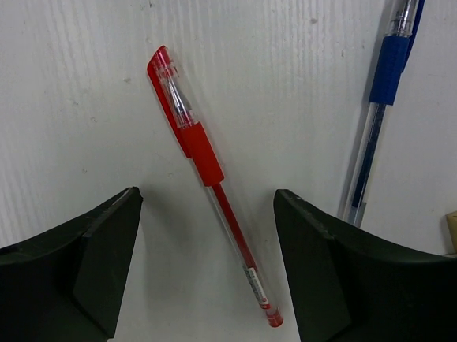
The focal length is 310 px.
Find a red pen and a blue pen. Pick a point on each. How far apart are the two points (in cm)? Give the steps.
Red pen: pixel (212, 176), depth ≈ 14.4 cm
Blue pen: pixel (382, 98), depth ≈ 13.5 cm
Gap in the image plane ≈ 8.2 cm
Depth gap = 14.4 - 13.5 = 0.9 cm
Total distance = sqrt(gap in the image plane^2 + depth gap^2) = sqrt(8.2^2 + 0.9^2) = 8.2 cm
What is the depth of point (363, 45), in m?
0.139
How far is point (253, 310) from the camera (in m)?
0.164
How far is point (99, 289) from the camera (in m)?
0.096
